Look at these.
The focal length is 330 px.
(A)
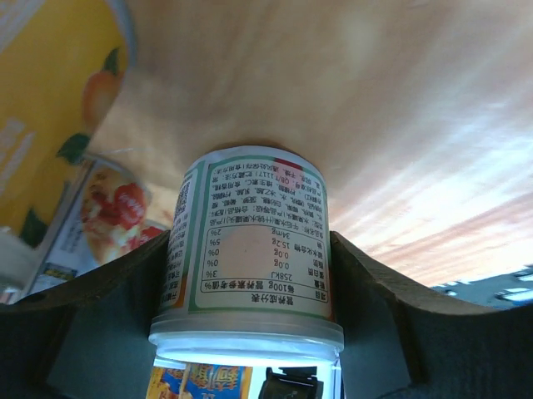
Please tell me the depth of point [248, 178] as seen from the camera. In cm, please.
Its depth is about 12 cm.
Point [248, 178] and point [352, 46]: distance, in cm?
Around 5 cm.
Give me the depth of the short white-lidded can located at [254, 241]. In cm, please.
10 cm from the camera.
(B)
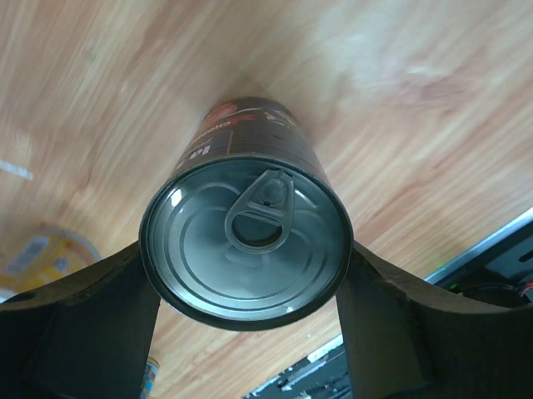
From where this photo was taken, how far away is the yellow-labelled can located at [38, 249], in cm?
It's 24 cm away.
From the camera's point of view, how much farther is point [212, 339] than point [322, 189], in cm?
Estimated 21 cm.
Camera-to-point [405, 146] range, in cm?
About 20 cm.
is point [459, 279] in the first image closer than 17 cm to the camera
No
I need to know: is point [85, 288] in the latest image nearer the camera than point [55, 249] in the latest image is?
Yes
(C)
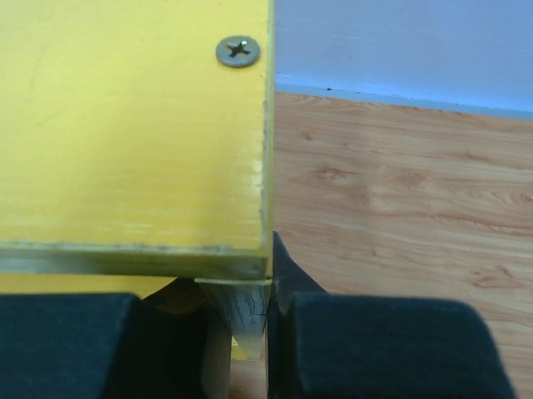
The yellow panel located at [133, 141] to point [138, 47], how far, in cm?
Approximately 3 cm.
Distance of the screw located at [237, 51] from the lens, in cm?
Roughly 9 cm.
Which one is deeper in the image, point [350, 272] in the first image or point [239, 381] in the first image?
Point [239, 381] in the first image is the more distant one.
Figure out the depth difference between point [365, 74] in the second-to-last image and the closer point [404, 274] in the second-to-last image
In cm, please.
Around 9 cm, I think.
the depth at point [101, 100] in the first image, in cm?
That's 9 cm.
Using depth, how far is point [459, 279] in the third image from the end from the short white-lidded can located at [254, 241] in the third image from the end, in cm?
Close to 19 cm.
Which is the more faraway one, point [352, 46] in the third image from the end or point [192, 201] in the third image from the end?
It would be point [192, 201] in the third image from the end.
